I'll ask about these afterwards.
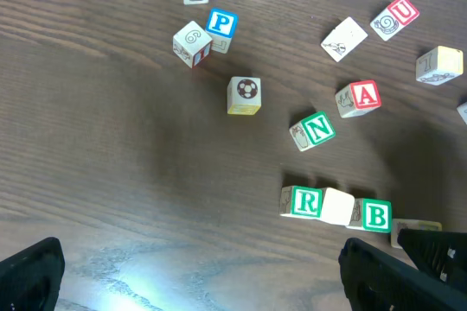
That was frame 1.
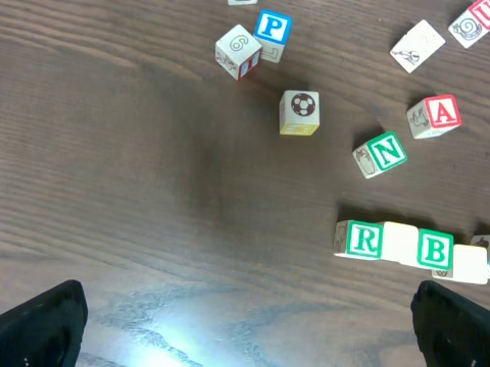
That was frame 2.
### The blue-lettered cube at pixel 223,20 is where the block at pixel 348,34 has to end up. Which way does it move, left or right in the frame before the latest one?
Left.

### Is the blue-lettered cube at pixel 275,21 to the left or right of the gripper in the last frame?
Right.

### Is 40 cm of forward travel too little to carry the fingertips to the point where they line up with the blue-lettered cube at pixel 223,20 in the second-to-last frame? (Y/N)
N.

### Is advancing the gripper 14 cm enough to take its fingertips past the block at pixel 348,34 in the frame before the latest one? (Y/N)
N.

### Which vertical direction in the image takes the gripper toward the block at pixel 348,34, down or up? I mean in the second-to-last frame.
Up.

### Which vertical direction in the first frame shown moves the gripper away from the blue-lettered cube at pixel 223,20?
Down.

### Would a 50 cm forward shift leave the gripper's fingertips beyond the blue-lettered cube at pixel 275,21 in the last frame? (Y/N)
Y.

